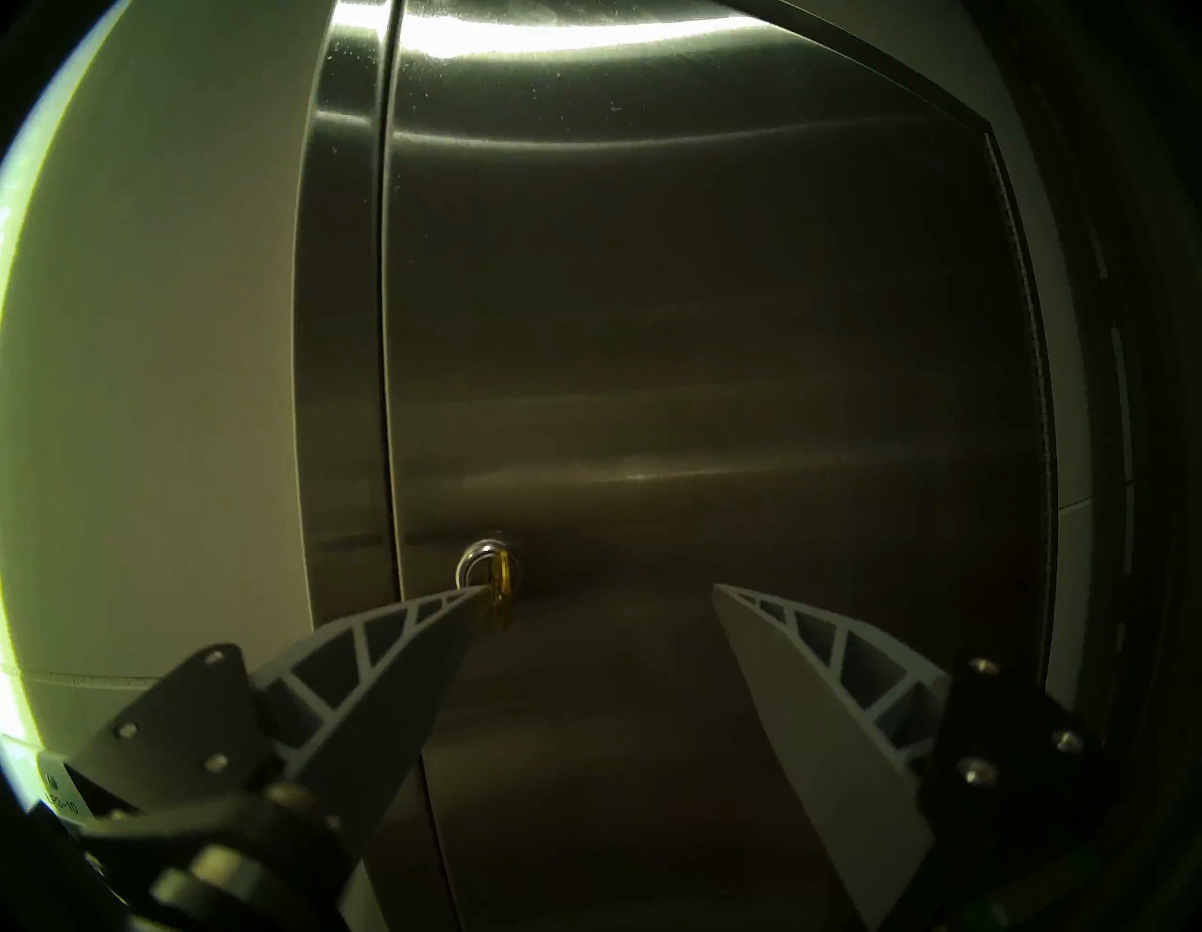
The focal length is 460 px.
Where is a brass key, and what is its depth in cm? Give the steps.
Position in the image: (501, 587)
Opposite edges: (499, 550), (502, 629)
Size in the image = sqrt((502 - 499)**2 + (629 - 550)**2) = 79 px
Actual size ~ 2.5 cm
Depth = focal length * actual size / size in the image = 460 * 2.5 / 79 = 14.6 cm
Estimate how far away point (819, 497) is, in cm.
18.4
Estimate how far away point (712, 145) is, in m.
0.17
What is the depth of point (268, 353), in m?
0.12
